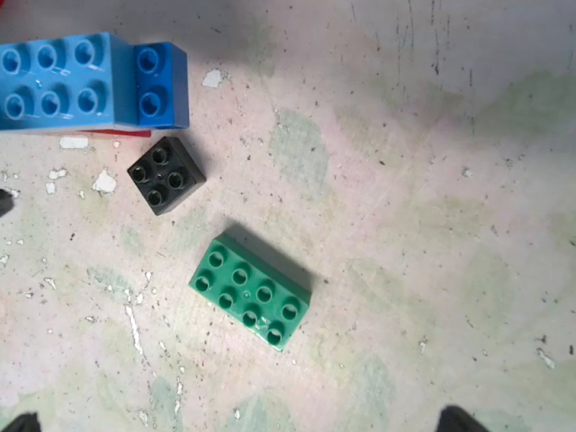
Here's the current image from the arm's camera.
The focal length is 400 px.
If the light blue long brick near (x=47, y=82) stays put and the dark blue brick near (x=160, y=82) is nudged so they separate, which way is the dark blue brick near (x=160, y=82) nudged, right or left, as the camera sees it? right
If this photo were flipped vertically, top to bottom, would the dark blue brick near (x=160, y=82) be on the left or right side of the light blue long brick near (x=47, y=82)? right
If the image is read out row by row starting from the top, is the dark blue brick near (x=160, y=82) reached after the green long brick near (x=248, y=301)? no
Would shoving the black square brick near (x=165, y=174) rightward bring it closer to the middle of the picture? yes
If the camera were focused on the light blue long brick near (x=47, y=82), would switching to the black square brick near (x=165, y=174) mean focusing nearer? no
